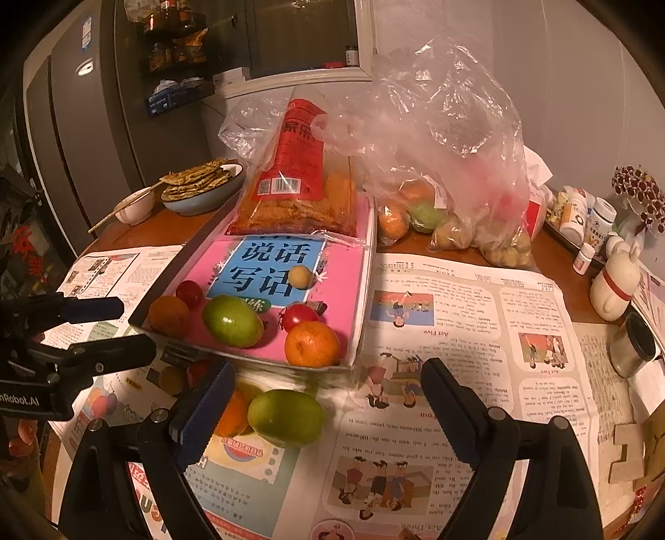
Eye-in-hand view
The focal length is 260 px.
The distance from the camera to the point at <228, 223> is 36.3 centimeters.
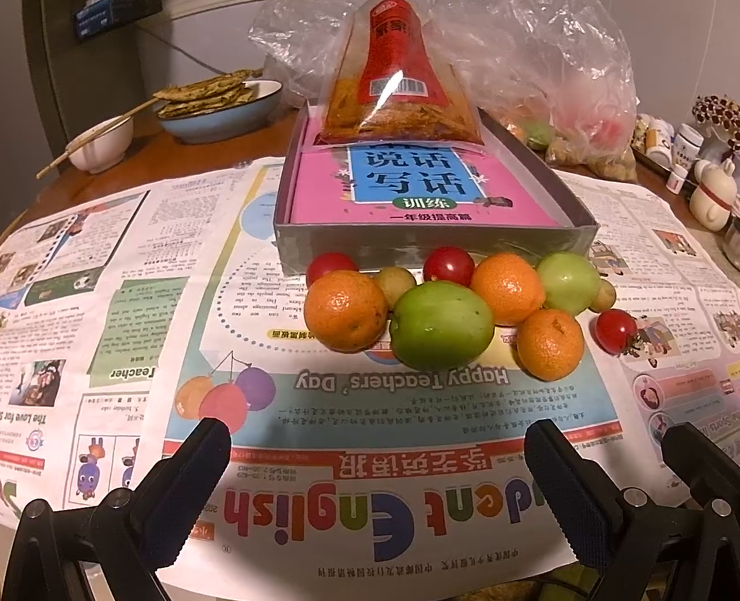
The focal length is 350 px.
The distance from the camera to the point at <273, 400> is 16.5 centimeters.
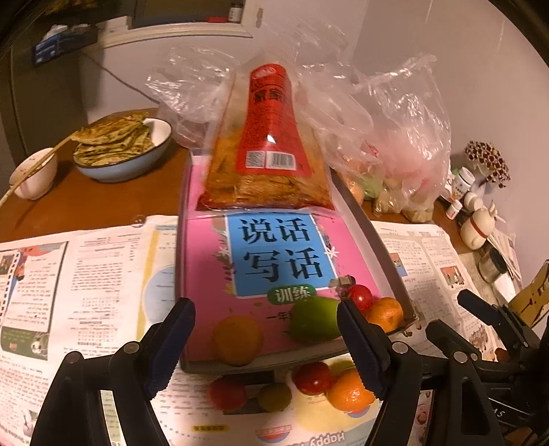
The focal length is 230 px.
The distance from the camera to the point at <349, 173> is 32.5 centimeters.
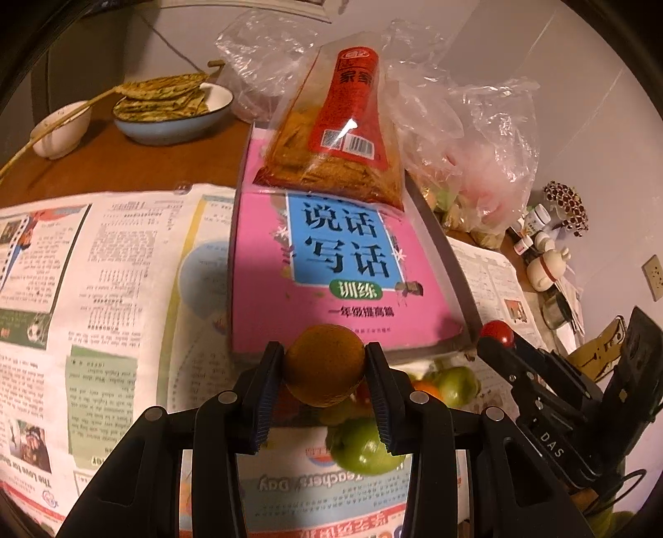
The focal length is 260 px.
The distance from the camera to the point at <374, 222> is 28.3 centimeters.
